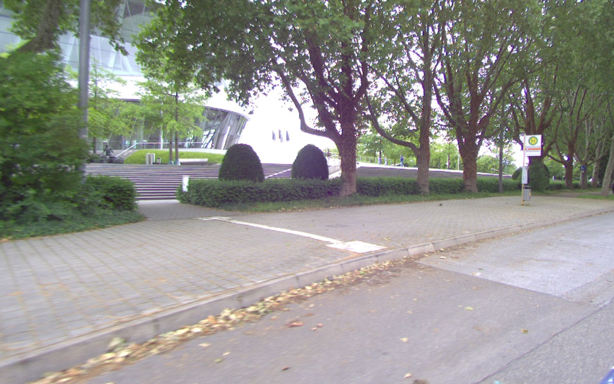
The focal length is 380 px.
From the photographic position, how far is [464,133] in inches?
1104

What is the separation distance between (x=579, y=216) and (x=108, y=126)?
38150mm

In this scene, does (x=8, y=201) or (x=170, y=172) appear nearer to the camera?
(x=8, y=201)

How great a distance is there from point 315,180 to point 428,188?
28.6 feet

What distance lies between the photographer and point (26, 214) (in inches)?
340

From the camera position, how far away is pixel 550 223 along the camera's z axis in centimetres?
1250

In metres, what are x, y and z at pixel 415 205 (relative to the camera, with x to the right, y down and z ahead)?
(4.80, 0.56, 16.73)

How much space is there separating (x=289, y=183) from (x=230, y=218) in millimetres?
6171

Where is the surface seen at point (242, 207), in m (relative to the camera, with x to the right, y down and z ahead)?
(-2.33, 0.54, 13.96)

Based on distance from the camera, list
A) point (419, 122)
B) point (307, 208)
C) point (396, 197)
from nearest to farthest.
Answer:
point (307, 208)
point (396, 197)
point (419, 122)

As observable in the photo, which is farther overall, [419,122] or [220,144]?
[220,144]

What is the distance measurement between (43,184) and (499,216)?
488 inches

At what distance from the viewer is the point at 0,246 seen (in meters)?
6.57

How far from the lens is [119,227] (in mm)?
9001

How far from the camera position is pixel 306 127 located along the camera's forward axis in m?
18.3

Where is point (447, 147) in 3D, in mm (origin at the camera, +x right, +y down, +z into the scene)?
(27045, -8334, 72359)

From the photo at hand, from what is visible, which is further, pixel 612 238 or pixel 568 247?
pixel 612 238

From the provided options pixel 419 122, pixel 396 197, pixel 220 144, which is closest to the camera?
pixel 396 197

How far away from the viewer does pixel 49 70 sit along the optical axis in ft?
30.9

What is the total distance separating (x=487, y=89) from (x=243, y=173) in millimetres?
25423

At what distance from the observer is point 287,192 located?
55.0 ft

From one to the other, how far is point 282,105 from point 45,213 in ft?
55.5

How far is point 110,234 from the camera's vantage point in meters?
7.87
